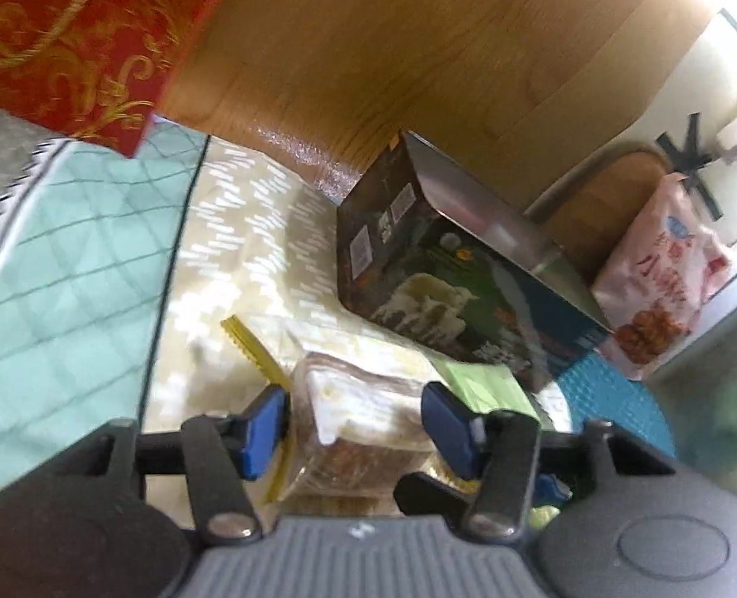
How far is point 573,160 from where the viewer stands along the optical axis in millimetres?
397

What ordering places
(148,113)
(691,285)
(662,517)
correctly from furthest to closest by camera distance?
(691,285) > (148,113) > (662,517)

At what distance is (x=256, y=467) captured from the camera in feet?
0.33

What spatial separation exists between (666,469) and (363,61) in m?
0.34

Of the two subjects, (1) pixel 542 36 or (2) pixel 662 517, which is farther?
(1) pixel 542 36

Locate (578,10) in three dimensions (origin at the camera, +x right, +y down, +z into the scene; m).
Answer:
(0.176, -0.237, 0.271)

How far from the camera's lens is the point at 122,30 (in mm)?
168

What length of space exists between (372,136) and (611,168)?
264 mm

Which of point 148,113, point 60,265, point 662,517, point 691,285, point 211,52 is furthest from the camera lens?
point 691,285

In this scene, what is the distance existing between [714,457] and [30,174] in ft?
2.85

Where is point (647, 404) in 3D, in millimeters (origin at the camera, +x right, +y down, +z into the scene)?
(367, 142, 476)

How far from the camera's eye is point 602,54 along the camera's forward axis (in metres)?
0.30

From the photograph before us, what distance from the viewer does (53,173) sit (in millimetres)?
171

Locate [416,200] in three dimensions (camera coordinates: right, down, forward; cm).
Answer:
(2.6, -5.4, 23.3)

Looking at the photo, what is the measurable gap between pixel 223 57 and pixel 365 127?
13.6cm

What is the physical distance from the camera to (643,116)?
1.216ft

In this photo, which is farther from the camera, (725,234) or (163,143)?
(725,234)

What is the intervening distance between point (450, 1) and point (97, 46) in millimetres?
250

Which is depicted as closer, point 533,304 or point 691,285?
point 533,304

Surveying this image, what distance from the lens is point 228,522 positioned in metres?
0.06

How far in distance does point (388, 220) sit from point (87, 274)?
16.8cm

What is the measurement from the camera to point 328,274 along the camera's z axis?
0.28 metres

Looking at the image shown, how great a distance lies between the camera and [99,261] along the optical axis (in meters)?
0.17
